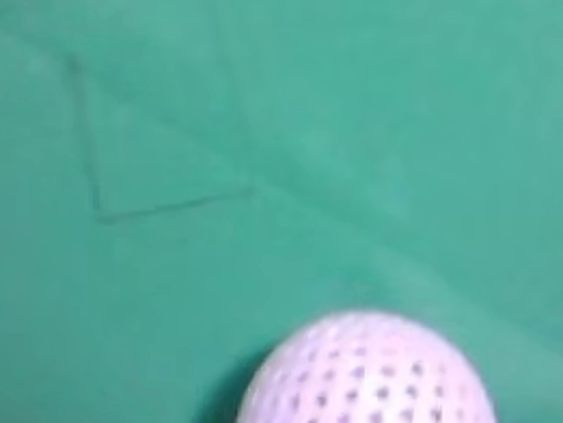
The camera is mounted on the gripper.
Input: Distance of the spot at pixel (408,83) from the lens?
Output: The depth is 19.9 centimeters.
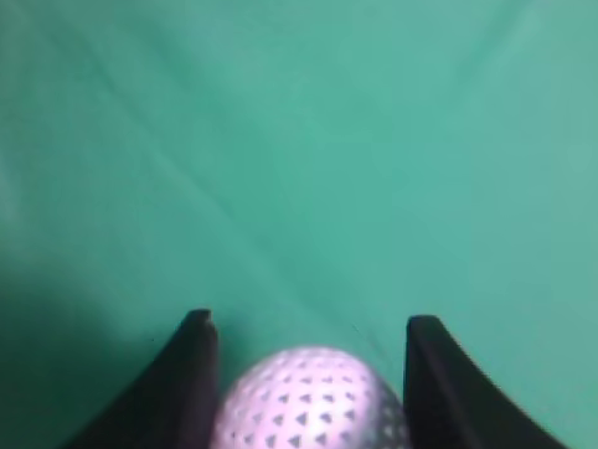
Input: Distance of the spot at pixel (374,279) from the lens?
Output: The depth is 29.1 centimeters.
